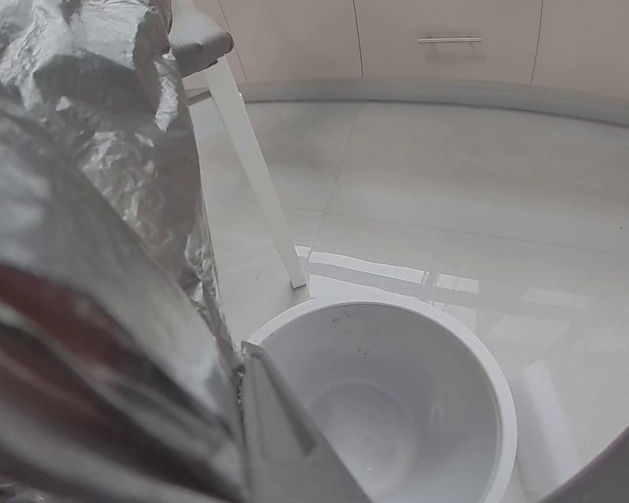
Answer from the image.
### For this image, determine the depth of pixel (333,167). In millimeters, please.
727 millimeters

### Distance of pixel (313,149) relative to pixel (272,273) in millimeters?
379 millimeters

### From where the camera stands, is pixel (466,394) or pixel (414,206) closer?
pixel (466,394)

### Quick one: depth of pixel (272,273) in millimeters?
580 millimeters

